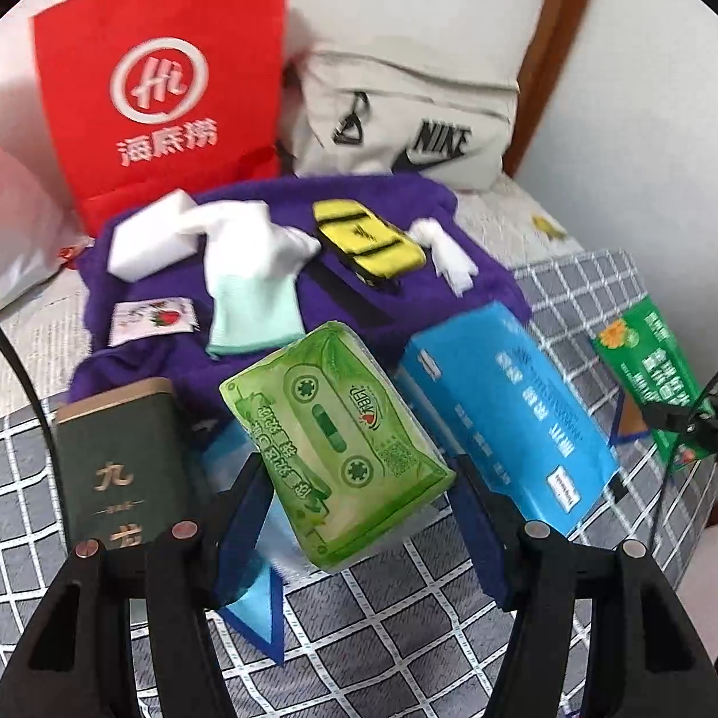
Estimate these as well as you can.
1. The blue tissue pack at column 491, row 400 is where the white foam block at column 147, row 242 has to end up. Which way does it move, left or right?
right
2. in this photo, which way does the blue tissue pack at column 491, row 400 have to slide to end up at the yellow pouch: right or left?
left
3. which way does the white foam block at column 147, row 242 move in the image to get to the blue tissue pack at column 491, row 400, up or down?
down
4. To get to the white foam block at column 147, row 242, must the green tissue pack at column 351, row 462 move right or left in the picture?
left
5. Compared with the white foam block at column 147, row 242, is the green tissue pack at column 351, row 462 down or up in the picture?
down
